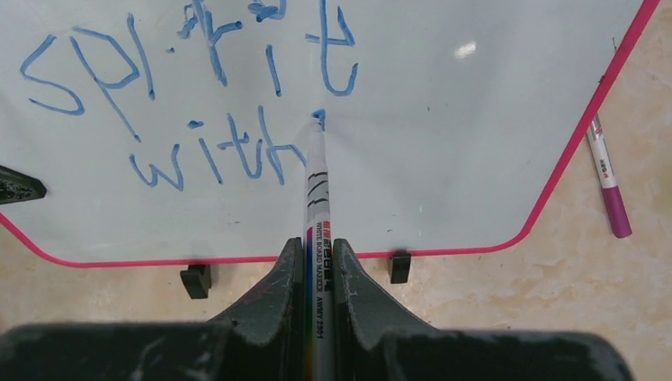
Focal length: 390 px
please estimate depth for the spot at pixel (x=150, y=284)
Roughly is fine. ~31 cm.
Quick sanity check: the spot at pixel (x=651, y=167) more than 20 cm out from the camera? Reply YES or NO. YES.
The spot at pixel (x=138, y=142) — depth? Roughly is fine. ~20 cm.
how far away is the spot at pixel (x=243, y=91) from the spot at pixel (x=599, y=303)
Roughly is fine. ~32 cm.
